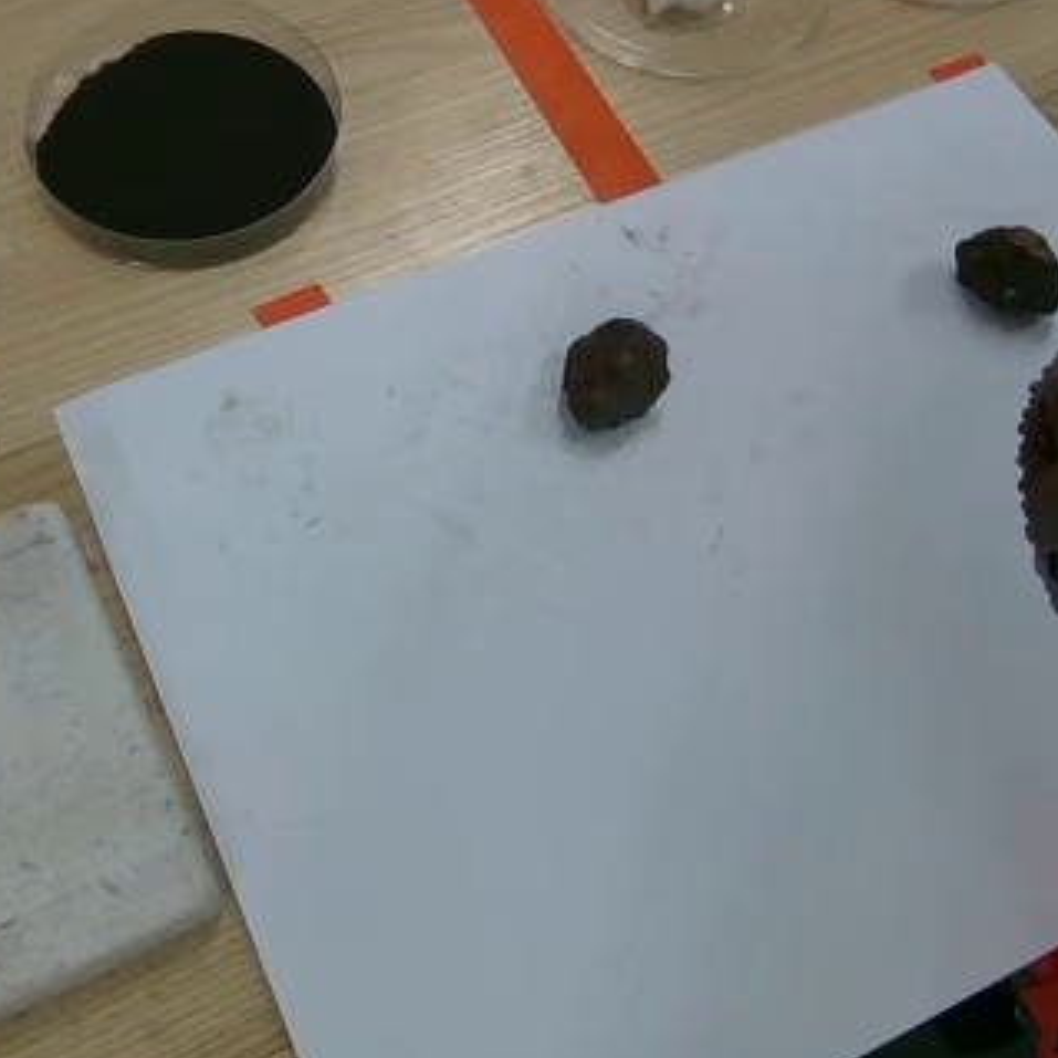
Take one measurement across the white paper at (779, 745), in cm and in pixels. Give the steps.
Real span: about 21.0 cm
Opposite edges: (584, 216), (887, 1037)
Span in pixels = sqrt((887 - 584)^2 + (1037 - 216)^2) = 875 px
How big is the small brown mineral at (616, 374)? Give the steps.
Real span: about 2.6 cm
Opposite edges: (616, 320), (616, 426)
Span in pixels = 426 - 320 = 106 px
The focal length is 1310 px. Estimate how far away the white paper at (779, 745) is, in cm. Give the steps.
Depth = focal length * real span / span in pixels = 1310 * 21.0 / 875 = 31.4 cm
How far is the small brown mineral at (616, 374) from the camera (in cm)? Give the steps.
Depth = focal length * real span / span in pixels = 1310 * 2.6 / 106 = 32.1 cm
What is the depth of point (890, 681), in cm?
30.0
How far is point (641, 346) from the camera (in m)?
0.32
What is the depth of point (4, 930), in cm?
25.4
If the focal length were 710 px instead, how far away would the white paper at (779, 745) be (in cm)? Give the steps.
Depth = focal length * real span / span in pixels = 710 * 21.0 / 875 = 17.0 cm
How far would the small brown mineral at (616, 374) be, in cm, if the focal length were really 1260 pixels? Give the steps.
Depth = focal length * real span / span in pixels = 1260 * 2.6 / 106 = 30.9 cm
